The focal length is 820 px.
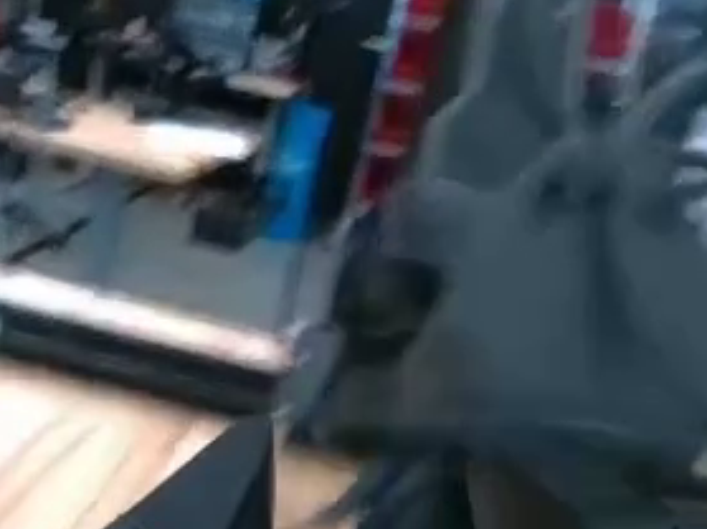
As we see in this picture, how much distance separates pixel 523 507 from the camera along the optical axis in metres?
0.085

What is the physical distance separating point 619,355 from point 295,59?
380.9cm

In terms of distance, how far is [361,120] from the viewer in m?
3.855

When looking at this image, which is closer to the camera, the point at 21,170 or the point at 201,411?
the point at 201,411

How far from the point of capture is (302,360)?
2.250 ft

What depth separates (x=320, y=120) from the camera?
3.839m

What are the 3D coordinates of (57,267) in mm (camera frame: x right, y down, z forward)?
(-1137, 10, 3081)

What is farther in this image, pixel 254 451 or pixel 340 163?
pixel 340 163

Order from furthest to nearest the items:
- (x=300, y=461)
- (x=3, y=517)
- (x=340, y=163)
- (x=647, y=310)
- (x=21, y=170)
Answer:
(x=340, y=163) > (x=21, y=170) > (x=300, y=461) > (x=3, y=517) > (x=647, y=310)

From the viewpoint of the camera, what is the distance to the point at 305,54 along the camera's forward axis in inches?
150.63

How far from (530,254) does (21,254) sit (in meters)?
3.211

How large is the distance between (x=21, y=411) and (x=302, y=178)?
131.40 inches

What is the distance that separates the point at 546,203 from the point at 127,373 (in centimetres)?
47.5

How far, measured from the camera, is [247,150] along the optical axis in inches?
83.76

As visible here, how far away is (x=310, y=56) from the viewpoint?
3828 millimetres

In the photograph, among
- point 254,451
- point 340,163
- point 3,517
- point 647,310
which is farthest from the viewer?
point 340,163

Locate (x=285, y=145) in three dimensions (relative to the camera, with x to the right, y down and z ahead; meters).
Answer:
(-0.321, -0.543, 3.809)

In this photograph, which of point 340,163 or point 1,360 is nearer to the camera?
point 1,360

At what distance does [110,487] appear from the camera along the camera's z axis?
0.478 metres

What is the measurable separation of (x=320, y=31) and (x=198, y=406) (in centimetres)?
341.6

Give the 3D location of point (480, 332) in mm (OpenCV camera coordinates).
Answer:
(24, 13, 161)

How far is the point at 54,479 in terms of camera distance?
47.2 cm
